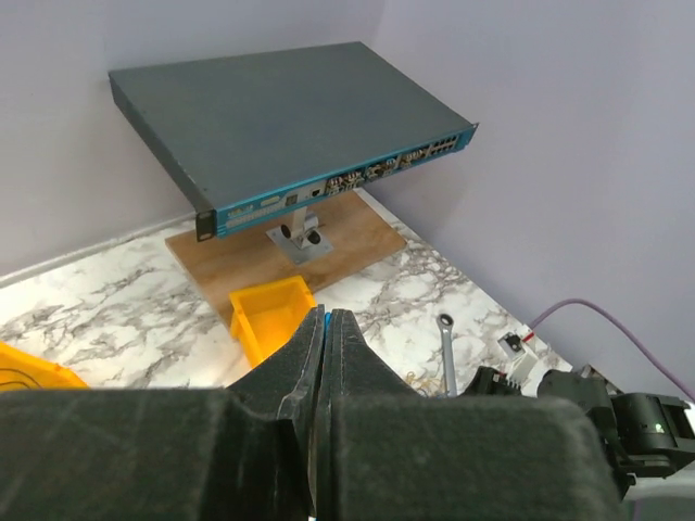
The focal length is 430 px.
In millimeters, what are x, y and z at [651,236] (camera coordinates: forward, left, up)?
(692, -494, 49)

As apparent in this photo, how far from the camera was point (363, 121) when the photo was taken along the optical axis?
0.602 m

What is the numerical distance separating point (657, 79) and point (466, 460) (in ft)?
2.545

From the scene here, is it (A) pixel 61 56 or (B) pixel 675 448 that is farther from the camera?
(A) pixel 61 56

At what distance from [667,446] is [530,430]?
1.795 ft

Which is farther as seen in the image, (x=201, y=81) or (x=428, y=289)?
(x=428, y=289)

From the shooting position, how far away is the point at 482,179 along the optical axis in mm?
853

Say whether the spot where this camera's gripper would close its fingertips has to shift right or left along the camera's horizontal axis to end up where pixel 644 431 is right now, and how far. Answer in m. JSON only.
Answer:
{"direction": "right", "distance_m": 0.325}

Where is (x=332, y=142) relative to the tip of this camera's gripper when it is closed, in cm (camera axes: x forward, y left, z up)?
(40.2, 1.7, 17.8)

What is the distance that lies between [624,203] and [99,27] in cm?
80.3

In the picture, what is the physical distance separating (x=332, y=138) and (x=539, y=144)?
0.411 m

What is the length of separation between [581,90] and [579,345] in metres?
0.487

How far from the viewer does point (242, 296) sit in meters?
0.623

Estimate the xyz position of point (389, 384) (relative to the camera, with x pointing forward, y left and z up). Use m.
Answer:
(0.082, -0.007, -0.023)

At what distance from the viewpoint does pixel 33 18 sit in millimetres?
456

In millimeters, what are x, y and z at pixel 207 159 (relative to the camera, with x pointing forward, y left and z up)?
(476, 160, 120)

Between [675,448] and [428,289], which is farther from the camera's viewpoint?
[428,289]

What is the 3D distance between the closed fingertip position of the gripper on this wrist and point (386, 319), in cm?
65.2

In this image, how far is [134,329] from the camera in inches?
25.04

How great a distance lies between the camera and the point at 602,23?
24.55 inches

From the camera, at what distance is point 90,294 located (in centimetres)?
65.2

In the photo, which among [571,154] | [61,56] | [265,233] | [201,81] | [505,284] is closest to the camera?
[61,56]

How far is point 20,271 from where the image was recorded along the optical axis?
64.4cm

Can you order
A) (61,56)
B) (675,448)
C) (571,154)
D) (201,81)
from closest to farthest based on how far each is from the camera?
(675,448), (61,56), (201,81), (571,154)

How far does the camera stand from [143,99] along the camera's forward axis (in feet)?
1.708

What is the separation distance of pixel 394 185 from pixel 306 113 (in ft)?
1.508

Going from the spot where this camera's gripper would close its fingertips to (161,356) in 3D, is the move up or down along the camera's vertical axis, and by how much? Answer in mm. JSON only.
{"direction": "down", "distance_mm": 115}
